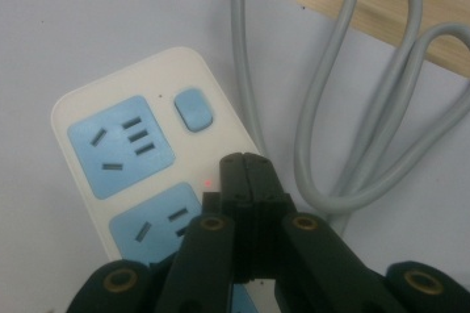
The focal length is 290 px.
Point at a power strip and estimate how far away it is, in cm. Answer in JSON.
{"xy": [137, 171], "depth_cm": 11.4}
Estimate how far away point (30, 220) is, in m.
0.14
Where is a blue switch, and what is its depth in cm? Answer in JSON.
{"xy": [193, 111], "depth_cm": 11.7}
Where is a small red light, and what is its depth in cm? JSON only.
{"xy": [209, 182], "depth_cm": 11.2}
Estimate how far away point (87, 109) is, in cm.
12.1
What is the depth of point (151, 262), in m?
0.11
